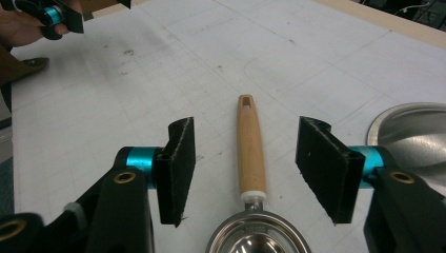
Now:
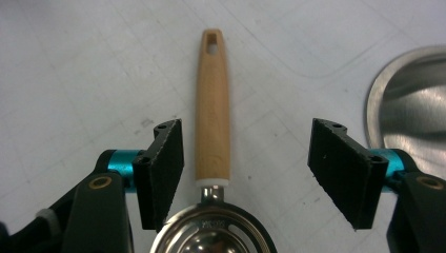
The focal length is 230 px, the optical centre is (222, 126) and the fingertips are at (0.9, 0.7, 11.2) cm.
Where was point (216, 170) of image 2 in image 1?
[257, 185]
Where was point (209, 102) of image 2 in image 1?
[248, 140]
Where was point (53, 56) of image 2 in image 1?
[130, 114]
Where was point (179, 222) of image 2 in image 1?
[228, 228]
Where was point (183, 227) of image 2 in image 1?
[232, 229]
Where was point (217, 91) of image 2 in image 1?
[253, 132]
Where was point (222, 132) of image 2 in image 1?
[259, 159]
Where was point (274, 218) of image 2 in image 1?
[304, 228]
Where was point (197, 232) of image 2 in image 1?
[242, 235]
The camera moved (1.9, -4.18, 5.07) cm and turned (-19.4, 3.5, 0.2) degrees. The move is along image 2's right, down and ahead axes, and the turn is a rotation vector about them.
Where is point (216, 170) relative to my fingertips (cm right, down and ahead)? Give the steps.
Same point in image 1: (257, 185)
Lens distortion: small
Without the rotation = (257, 185) rotated by (19.4, -3.5, -0.2) degrees = (242, 106)
Disparity in y = 106 - 170 = -64 px
Pixels from centre = 106 - 126 = -20 px
Depth = (focal length * move down - pixels from centre * move ahead) / disparity = (230 * (-4.18) - (-20) * 5.07) / (-64) = (-961.4 - (-101.4)) / (-64) = -860 / (-64) = 13.4 cm
Right of the camera = (x - centre x) * depth / focal length = (216 - 222) * 13.4 / 230 = -0.3 cm
Down from the camera = (y - centre y) * depth / focal length = (170 - 126) * 13.4 / 230 = 2.6 cm
Offset = (right, down, depth) - fingertips = (-0.3, 2.6, 13.4) - (0.9, 0.7, 11.2) = (-1.2, 1.9, 2.2) cm
Between the fingers? no
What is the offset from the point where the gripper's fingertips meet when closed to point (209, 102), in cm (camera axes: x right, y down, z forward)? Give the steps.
Same point in image 1: (248, 140)
Lens distortion: small
Without the rotation = (248, 140) rotated by (19.4, -3.5, -0.2) degrees = (234, 60)
Disparity in y = 60 - 102 = -42 px
Pixels from centre = 60 - 126 = -66 px
Depth = (focal length * move down - pixels from centre * move ahead) / disparity = (230 * (-4.18) - (-66) * 5.07) / (-42) = (-961.4 - (-334.62)) / (-42) = -626.78 / (-42) = 14.9 cm
Right of the camera = (x - centre x) * depth / focal length = (209 - 222) * 14.9 / 230 = -0.8 cm
Down from the camera = (y - centre y) * depth / focal length = (102 - 126) * 14.9 / 230 = -1.6 cm
Offset = (right, down, depth) - fingertips = (-0.8, -1.6, 14.9) - (0.9, 0.7, 11.2) = (-1.7, -2.3, 3.7) cm
Between the fingers? no
